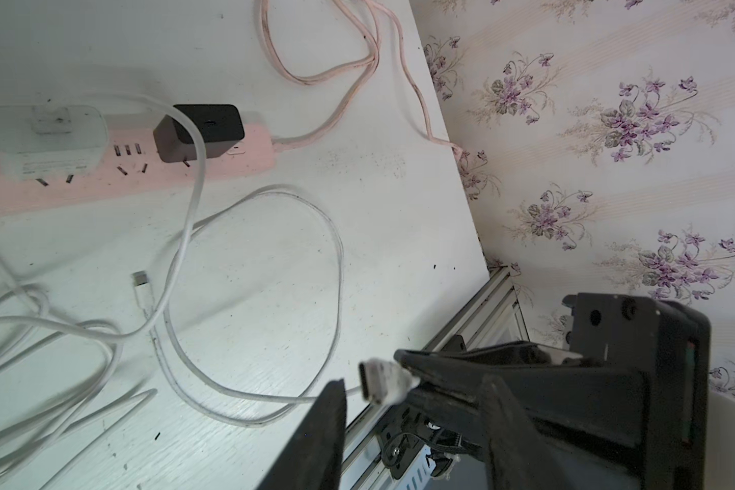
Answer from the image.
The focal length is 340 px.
Are the fingers to the left of the flat metal plug? (yes/no)
Answer:
No
The white charger at (48,141) left of the jaws? (yes/no)
Answer:
Yes
To reach the flat metal plug, which is stationary, would the black charger at (223,126) move closer to the camera or farther from the camera?
Answer:
closer
In the frame, which way do you look from the flat metal plug to find the white charger at (48,141): down or up?
Answer:
up
Quick question: does the black charger at (223,126) need to move left to line up with the motionless gripper? (yes/no)
Answer:
No
Along the camera's depth axis, is the pink power strip farther or closer than the flat metal plug?
Answer:
farther
With respect to the pink power strip, is the black charger at (223,126) on the right or the left as seen in the photo?
Answer:
right
When the flat metal plug is the comparison point, does the white charger at (48,141) sit farther from the camera or closer to it?
Answer:
farther
